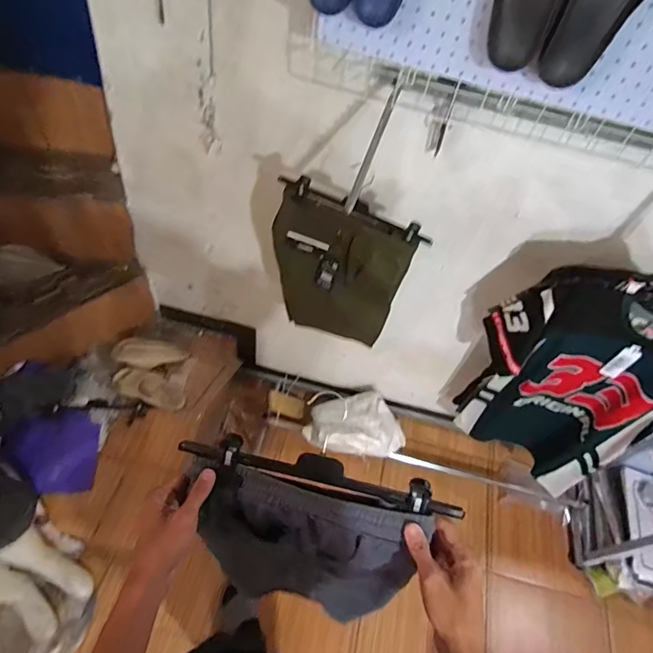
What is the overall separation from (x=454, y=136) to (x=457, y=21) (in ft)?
1.033

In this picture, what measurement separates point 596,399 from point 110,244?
1.482 metres

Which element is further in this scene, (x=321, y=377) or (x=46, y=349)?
(x=321, y=377)

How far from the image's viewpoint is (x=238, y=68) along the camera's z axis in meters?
1.047

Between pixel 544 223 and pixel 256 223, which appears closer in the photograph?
pixel 544 223

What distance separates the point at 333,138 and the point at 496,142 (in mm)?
377

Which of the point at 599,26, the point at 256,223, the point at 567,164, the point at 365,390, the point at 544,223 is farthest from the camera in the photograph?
the point at 365,390

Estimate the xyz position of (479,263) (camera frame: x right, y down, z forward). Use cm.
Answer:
(42.5, -17.3, 125.2)

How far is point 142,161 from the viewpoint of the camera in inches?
48.83

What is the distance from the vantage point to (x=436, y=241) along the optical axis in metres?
1.243

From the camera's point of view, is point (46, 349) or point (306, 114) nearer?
point (306, 114)

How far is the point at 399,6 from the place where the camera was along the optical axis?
0.711 m

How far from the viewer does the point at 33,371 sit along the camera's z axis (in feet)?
4.440

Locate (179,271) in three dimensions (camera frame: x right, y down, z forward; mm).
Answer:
(-502, -188, 1533)

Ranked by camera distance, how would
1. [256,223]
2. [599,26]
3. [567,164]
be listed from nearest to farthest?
[599,26], [567,164], [256,223]

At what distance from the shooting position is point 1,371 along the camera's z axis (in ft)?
4.327

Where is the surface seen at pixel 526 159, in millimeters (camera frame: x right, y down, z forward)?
(458, -381, 1034)

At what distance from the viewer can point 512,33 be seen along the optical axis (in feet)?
2.196

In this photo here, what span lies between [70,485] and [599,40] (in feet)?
5.125

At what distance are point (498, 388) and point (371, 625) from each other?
0.819 metres

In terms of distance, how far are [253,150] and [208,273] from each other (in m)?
0.501

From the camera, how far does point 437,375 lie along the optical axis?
62.67 inches

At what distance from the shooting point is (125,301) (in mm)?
1498
